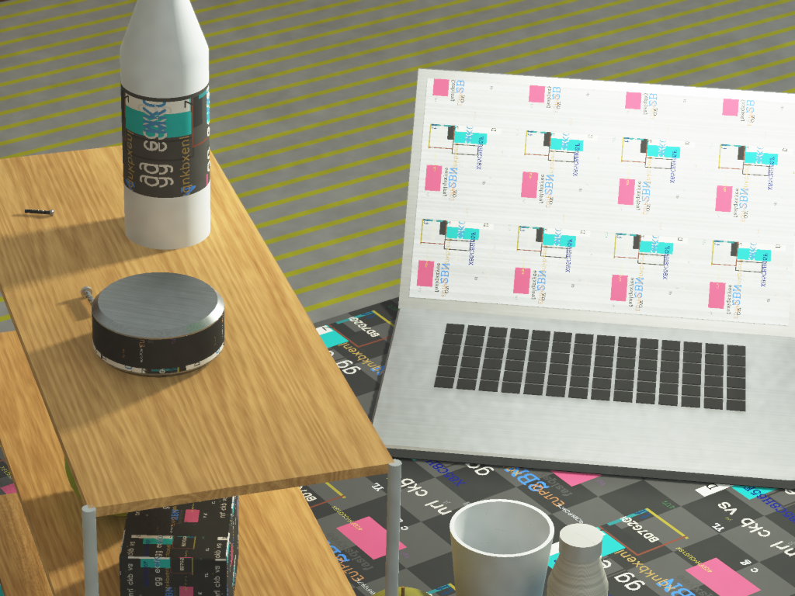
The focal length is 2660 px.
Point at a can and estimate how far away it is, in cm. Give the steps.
Pixel: (157, 324)
Opposite edges: (92, 324), (223, 324)
Apparent size = 223 - 92 = 131 px
Actual size ≈ 8.3 cm
Distance = focal length * actual size / apparent size = 2660 * 8.3 / 131 = 168.5 cm
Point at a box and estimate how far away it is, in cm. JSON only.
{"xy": [181, 550], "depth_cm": 165.3}
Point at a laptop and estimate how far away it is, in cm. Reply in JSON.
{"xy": [597, 280], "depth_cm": 237.0}
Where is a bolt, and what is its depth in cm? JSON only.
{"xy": [87, 294], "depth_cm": 177.9}
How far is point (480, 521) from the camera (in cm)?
193.7
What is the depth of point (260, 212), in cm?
459.2
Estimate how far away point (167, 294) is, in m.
1.719
